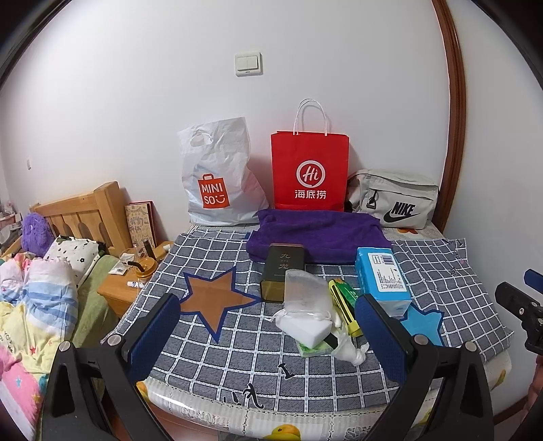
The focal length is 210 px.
Operator: How far from the camera would you say pixel <204, 401> is?
A) 23.1 cm
B) 6.2 cm
C) 11.9 cm
D) 3.2 cm
Robot: A) 23.1 cm
Operator: What's the z-distance of pixel <168, 310> from the camera?
A) 9.0 cm
B) 4.5 cm
C) 17.9 cm
D) 2.3 cm
Robot: A) 9.0 cm
Operator: I'd like to know the distance between pixel <391, 294> and pixel <333, 69>.
A) 68.4 cm
B) 134.4 cm
Robot: A) 68.4 cm
Operator: What's the range from the camera to pixel <333, 69>?
A) 12.0 cm
B) 50.1 cm
C) 24.5 cm
Robot: B) 50.1 cm
Operator: Need depth of pixel <265, 215> from the camera.
A) 63.2 cm
B) 125.6 cm
Robot: A) 63.2 cm
Operator: Of pixel <276, 134> and pixel <173, 135>, which sits deeper in the scene?
A) pixel <173, 135>
B) pixel <276, 134>
Robot: A) pixel <173, 135>
Operator: how far away is pixel <168, 310> from pixel <173, 135>
A) 35.6 cm
B) 78.3 cm
C) 377.2 cm
D) 171.8 cm
Robot: B) 78.3 cm
Operator: What's the distance to pixel <391, 294> from the camera position?
A) 53.1 cm
B) 12.4 cm
C) 20.1 cm
D) 32.7 cm
Robot: D) 32.7 cm
